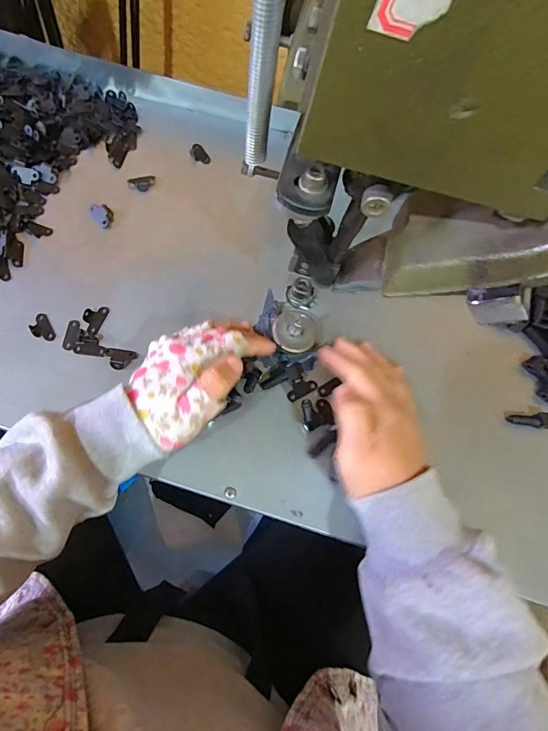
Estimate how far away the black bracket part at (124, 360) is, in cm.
36.5
